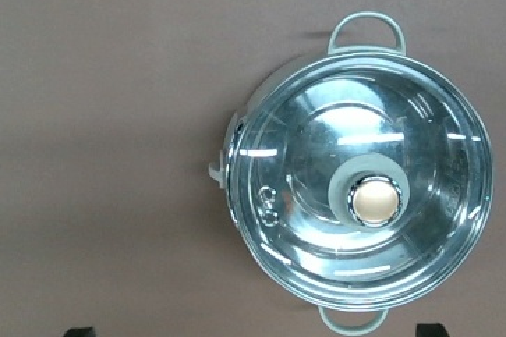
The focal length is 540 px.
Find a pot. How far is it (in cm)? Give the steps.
Position in the image: (353, 167)
Edges: (262, 266), (455, 86)
Size in pixels = √((455 − 262)² + (266 − 86)²) = 264 px
Physical size ≈ 24.0 cm
Distance from the camera = focal length × physical size ÷ size in pixels = 540 × 24.0 ÷ 264 = 49.1 cm
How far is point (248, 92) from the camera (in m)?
0.605
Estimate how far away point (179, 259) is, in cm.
62.6
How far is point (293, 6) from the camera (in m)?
0.593
